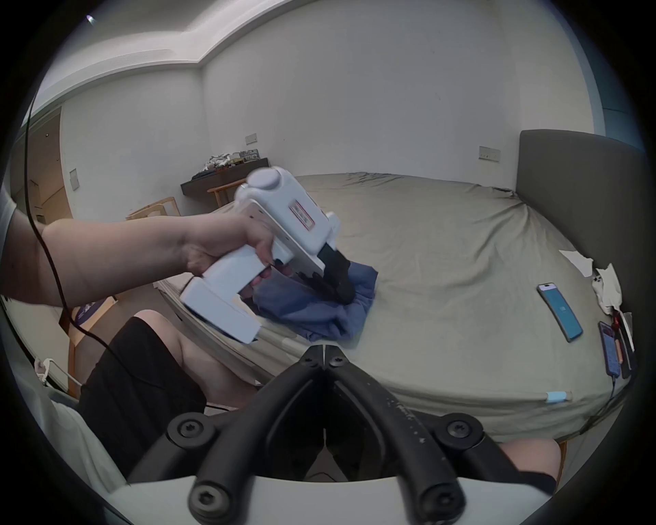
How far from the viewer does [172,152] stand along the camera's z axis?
57.49 inches

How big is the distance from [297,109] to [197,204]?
1555mm

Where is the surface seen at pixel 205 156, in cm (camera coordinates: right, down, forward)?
(-150.6, -130.6, 184.5)

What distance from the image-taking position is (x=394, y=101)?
0.986 metres

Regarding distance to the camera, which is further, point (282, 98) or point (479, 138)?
point (282, 98)

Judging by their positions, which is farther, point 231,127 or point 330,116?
point 231,127

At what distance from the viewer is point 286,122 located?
1.394 meters

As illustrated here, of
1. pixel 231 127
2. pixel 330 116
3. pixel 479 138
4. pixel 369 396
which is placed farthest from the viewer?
pixel 231 127

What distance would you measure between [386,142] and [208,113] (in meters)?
2.148

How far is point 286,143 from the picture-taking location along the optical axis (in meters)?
1.512

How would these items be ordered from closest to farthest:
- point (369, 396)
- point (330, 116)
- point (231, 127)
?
1. point (369, 396)
2. point (330, 116)
3. point (231, 127)

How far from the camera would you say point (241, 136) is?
164.5 centimetres

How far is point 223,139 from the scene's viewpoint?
68.92 inches

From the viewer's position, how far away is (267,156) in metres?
1.661

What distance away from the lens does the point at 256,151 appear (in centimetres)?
167.2

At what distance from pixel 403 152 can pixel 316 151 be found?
0.702m

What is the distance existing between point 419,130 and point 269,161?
1363mm

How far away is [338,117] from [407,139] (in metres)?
0.548

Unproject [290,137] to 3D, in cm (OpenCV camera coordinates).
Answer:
(-33.4, -110.8, 146.8)

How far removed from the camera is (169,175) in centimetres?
152.6

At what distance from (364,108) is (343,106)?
0.530 ft

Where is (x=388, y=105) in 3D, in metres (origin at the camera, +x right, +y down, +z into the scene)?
(0.421, -1.098, 1.020)

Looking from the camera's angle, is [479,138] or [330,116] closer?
[479,138]
